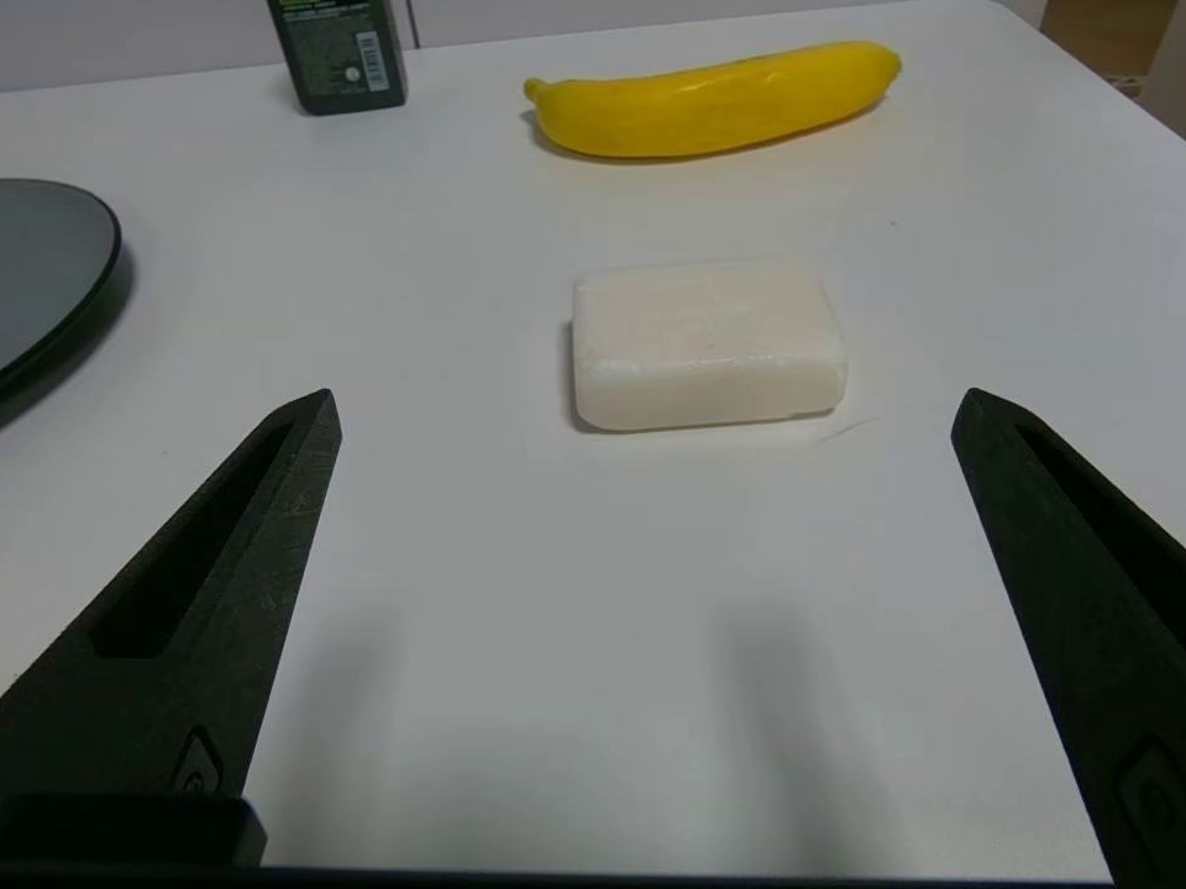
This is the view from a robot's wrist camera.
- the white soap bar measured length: 9 centimetres
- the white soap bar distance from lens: 27 centimetres
